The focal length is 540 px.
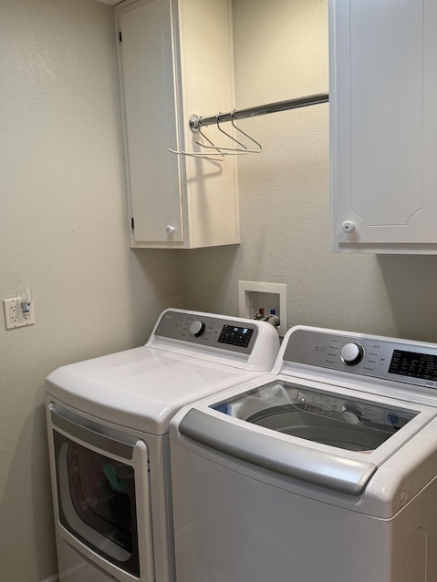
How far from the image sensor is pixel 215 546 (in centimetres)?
144

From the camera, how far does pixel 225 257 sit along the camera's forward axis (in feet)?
7.85

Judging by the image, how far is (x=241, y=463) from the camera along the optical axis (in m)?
1.35

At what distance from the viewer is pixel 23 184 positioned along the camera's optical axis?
1.99m

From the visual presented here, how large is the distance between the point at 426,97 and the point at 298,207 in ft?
2.45

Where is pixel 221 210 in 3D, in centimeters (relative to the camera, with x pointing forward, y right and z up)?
(222, 1, 33)

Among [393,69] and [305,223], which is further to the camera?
[305,223]

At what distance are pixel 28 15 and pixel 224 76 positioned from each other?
77 centimetres

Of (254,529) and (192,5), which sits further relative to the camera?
(192,5)

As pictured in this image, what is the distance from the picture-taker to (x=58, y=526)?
2.05m

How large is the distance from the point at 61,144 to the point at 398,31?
4.17ft

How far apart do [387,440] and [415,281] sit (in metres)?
0.68

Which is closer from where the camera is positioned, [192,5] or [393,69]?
[393,69]

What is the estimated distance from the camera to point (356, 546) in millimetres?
1147

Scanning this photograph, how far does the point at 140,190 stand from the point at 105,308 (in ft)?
1.69

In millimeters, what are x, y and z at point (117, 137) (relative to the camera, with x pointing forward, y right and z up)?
(2278, -428, 651)

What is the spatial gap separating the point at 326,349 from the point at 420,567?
69 centimetres

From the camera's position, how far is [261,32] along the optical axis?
6.92ft

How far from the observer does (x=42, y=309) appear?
81.8 inches

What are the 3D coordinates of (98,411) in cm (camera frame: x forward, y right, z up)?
(171, -38, -38)

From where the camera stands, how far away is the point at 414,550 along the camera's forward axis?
1225 mm
